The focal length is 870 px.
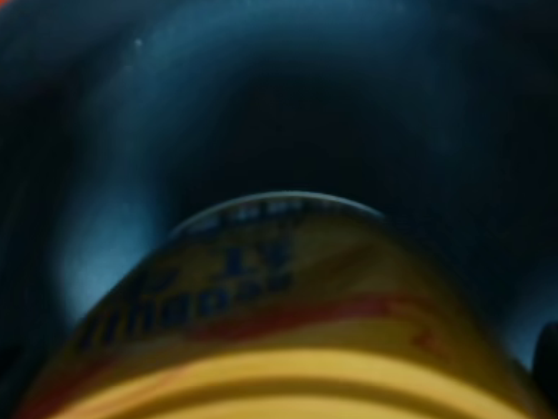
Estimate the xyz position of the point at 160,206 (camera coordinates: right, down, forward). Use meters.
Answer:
(-0.021, -0.001, 0.155)

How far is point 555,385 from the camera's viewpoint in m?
0.106

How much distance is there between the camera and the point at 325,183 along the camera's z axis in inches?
6.19

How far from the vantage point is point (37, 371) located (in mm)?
109

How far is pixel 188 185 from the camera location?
0.155 m

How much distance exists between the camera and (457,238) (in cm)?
15.9

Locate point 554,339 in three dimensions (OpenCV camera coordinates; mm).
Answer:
(34, 16, 111)

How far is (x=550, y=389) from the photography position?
0.352 feet

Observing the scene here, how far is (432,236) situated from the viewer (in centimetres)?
15.9

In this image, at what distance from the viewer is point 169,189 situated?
15.5cm

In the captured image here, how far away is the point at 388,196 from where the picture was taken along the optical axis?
0.158 metres
